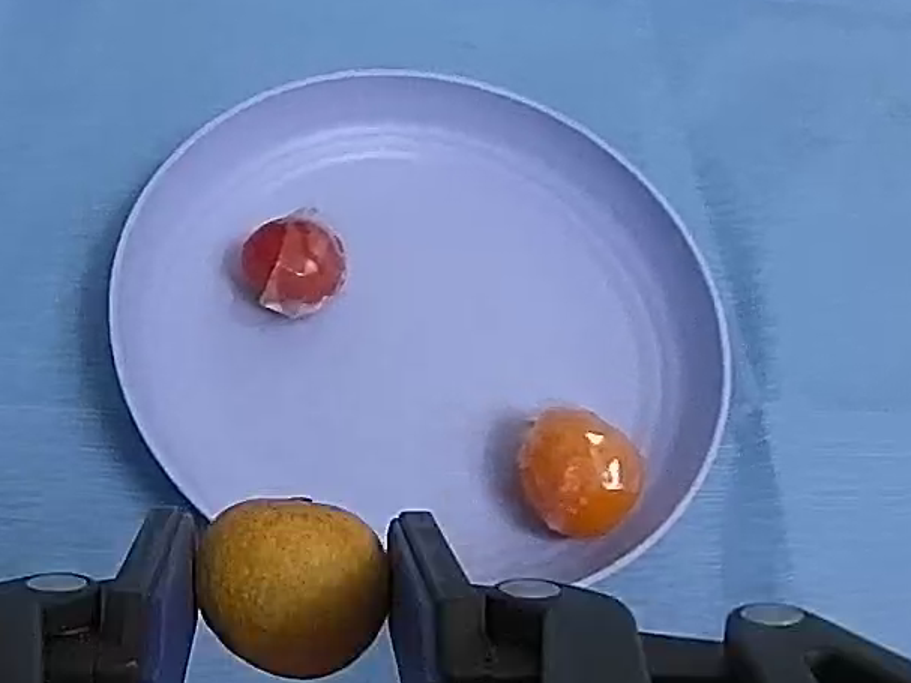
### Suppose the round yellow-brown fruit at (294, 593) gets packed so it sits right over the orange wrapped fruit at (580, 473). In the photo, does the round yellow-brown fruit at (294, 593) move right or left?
Right.

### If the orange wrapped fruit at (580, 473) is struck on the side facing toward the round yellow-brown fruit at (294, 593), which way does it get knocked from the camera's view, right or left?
Right.

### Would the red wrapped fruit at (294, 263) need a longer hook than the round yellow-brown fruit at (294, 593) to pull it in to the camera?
Yes.

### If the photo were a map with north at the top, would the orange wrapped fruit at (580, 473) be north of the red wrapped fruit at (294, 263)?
No.

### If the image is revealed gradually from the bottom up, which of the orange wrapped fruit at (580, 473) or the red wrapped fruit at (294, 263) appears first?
The orange wrapped fruit.

